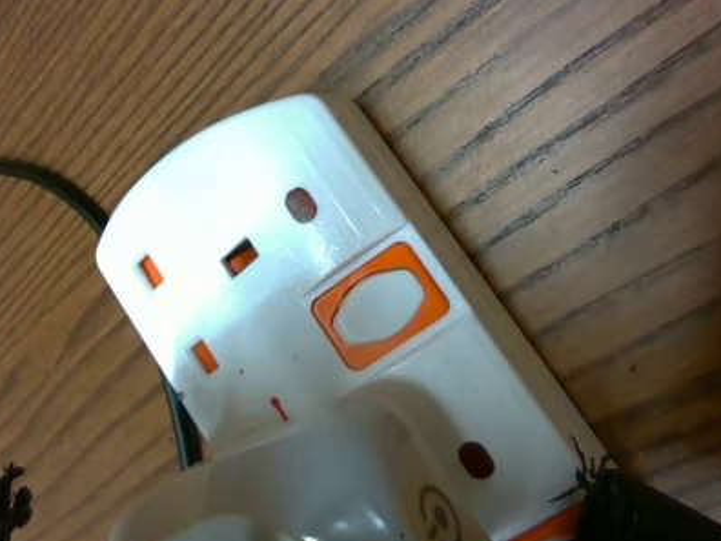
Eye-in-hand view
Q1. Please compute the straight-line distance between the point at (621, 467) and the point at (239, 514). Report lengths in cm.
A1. approx 7.6 cm

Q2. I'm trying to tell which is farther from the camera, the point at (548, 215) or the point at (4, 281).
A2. The point at (4, 281) is further.

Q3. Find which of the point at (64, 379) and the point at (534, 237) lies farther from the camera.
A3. The point at (64, 379), by depth.

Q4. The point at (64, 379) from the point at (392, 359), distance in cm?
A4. I get 12.8 cm.

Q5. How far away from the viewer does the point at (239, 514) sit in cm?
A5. Maybe 8.5 cm.

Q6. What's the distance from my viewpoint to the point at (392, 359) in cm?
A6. Around 10.6 cm.

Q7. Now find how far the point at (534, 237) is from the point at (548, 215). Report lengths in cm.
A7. They're about 0.5 cm apart.

